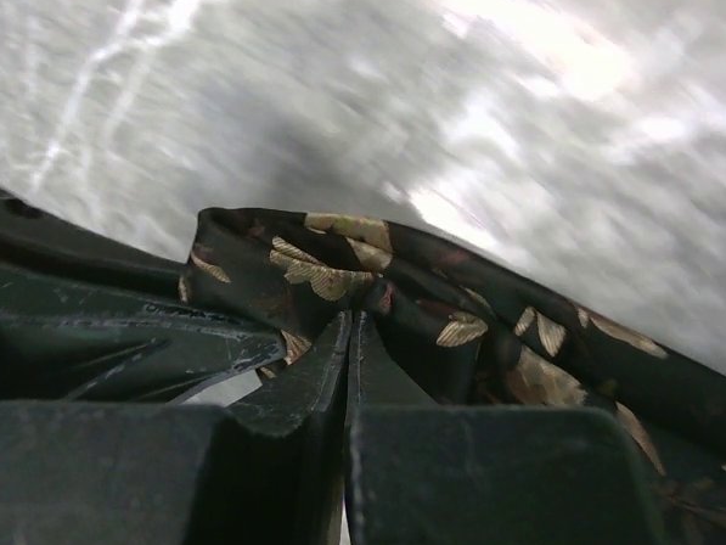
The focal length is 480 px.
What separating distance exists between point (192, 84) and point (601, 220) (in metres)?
0.169

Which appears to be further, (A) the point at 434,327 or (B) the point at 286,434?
(A) the point at 434,327

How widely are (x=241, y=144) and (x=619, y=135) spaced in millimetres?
138

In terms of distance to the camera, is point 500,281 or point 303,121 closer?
point 500,281

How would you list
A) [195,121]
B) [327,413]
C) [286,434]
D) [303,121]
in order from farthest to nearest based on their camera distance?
[195,121]
[303,121]
[327,413]
[286,434]

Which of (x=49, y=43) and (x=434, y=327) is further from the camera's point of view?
(x=49, y=43)

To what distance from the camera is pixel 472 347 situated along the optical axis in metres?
0.129

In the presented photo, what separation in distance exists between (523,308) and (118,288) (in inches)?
4.58

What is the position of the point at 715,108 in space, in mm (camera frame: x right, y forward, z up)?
(86, 114, 40)

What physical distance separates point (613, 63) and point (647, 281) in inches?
2.33

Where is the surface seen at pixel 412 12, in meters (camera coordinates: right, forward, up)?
(0.016, 0.147, 0.081)

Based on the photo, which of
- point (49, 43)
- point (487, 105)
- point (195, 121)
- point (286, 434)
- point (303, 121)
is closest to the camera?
point (286, 434)

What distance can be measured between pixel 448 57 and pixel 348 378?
103mm

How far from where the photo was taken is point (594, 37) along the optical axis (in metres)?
0.123

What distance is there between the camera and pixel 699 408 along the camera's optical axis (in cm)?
12.0

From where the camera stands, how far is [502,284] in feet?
0.477

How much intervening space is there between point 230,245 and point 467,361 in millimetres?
75

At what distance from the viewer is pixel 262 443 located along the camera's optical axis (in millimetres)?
43

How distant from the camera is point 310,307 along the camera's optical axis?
0.142 meters

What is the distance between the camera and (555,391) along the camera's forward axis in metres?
0.126

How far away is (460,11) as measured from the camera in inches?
5.49

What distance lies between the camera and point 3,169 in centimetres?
30.6

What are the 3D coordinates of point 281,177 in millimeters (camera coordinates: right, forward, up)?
(-32, 188, 38)
